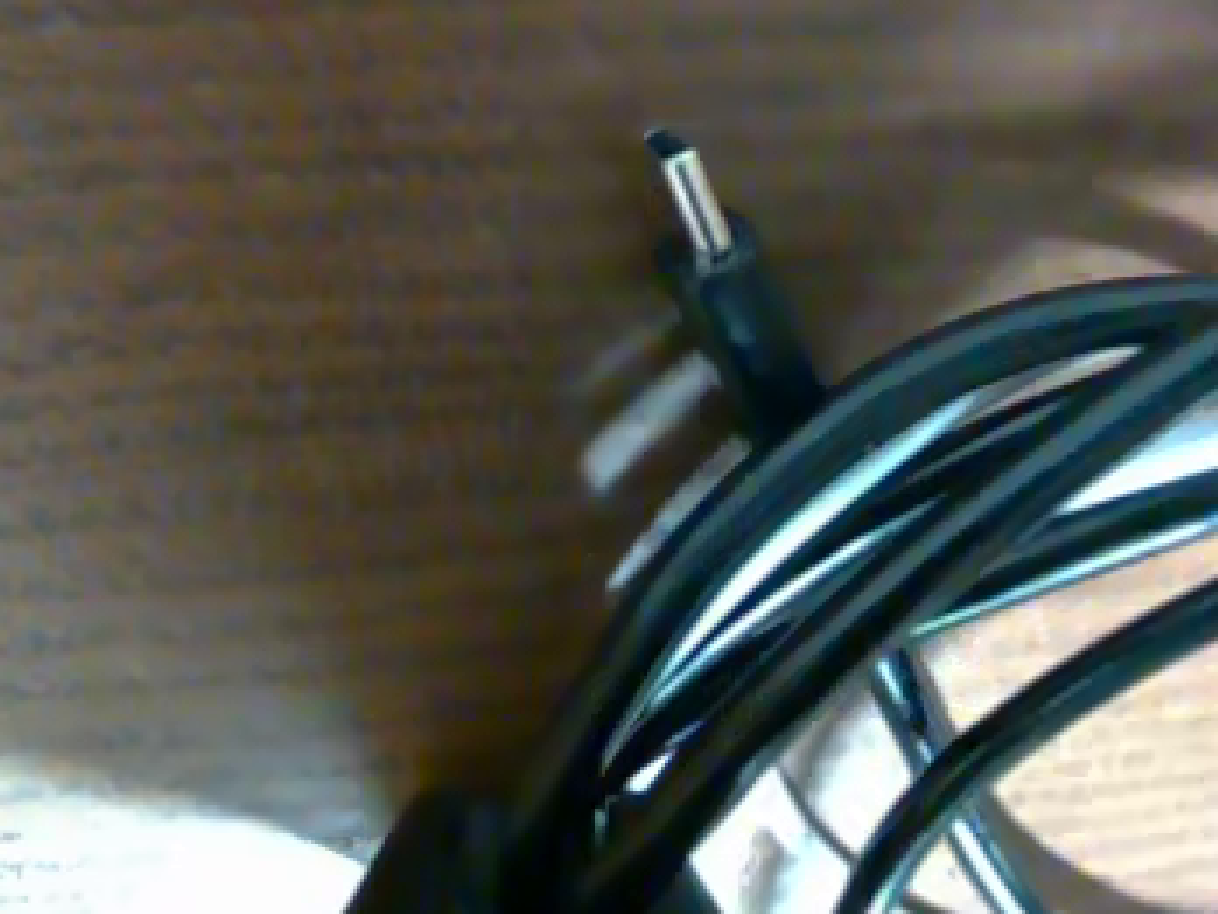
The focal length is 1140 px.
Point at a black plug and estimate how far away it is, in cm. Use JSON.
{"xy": [708, 260], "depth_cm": 7.4}
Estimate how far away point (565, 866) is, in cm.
8.3
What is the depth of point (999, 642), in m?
0.093
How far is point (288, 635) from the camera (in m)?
0.085
